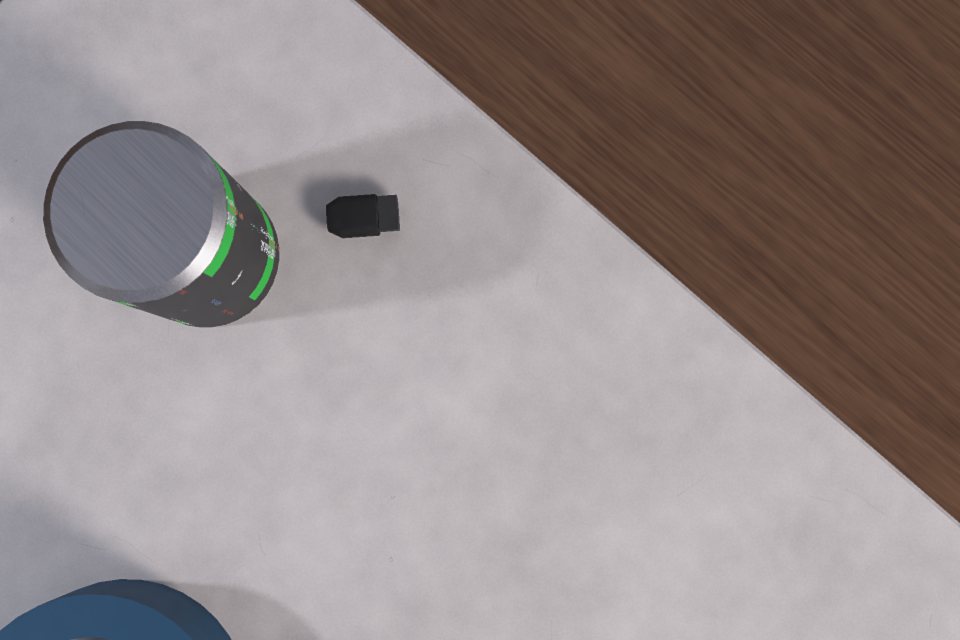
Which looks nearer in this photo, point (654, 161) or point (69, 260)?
point (69, 260)

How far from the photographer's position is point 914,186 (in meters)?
1.300

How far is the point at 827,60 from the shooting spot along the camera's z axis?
1312mm

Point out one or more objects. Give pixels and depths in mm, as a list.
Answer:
- can [159, 226]: 428 mm

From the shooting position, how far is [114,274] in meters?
0.426

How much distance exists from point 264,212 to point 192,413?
0.317 feet

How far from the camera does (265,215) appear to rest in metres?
0.529

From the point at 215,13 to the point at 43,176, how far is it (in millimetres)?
109

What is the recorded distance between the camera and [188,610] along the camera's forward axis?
516mm

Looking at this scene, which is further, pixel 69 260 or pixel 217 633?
pixel 217 633

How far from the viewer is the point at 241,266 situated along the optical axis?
475 millimetres

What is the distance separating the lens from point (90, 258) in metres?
0.427

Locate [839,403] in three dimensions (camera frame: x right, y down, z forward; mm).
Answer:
(382, 89, 1281)

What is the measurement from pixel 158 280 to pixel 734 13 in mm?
1024

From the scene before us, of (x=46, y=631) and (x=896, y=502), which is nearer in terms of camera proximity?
(x=46, y=631)

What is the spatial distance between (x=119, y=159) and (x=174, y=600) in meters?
0.198

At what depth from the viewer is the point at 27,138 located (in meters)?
0.554

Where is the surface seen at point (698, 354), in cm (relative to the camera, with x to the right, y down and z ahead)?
(9.9, 1.6, 54.6)
